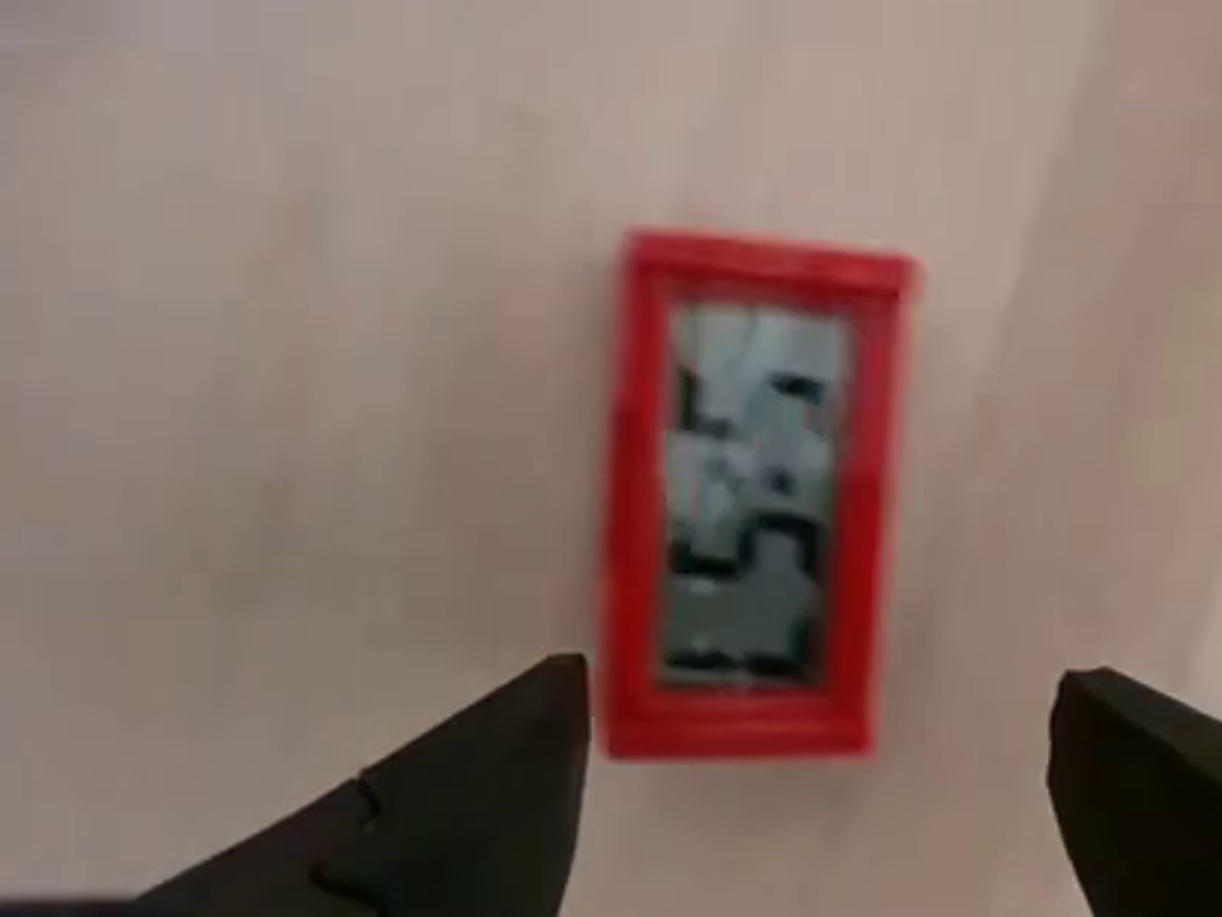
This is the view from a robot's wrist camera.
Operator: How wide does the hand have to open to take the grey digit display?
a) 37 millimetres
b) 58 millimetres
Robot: a
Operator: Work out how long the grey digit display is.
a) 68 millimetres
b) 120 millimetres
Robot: a
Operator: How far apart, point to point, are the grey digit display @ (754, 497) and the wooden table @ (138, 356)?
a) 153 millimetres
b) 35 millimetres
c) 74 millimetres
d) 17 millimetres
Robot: c
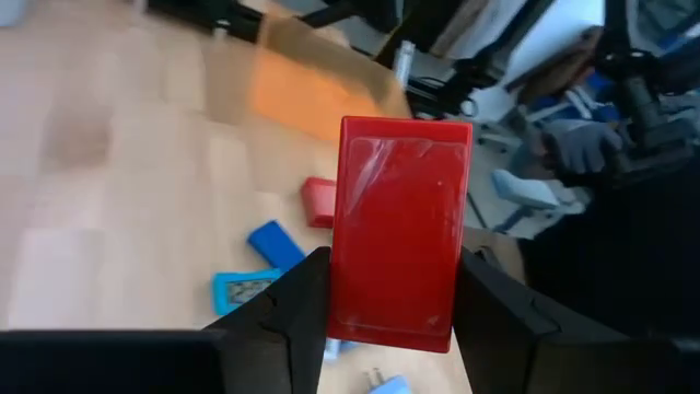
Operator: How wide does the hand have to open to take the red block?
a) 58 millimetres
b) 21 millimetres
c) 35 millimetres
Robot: c
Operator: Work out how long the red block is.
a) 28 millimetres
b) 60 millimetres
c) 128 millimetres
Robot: b
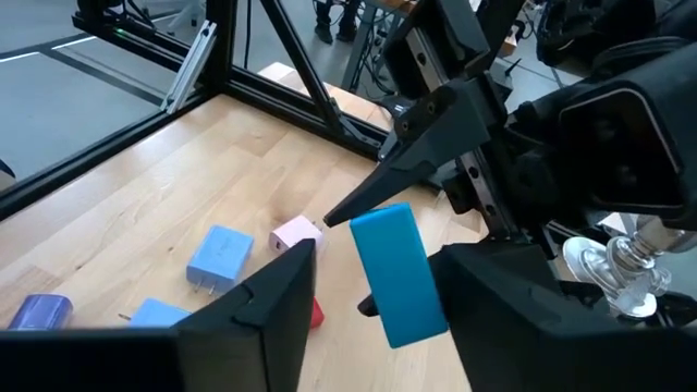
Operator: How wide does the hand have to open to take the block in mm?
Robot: 16 millimetres
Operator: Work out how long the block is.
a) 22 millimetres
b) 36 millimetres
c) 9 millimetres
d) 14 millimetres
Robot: b
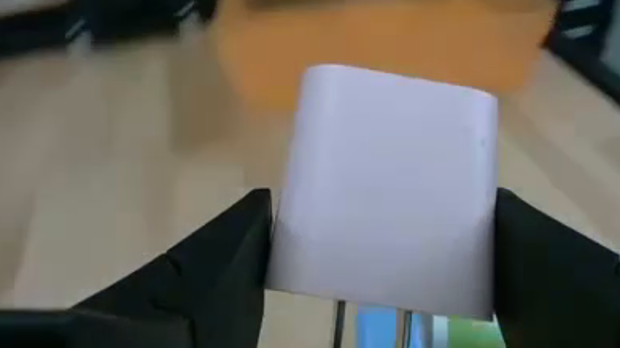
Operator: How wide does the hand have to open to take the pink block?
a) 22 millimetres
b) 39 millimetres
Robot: b
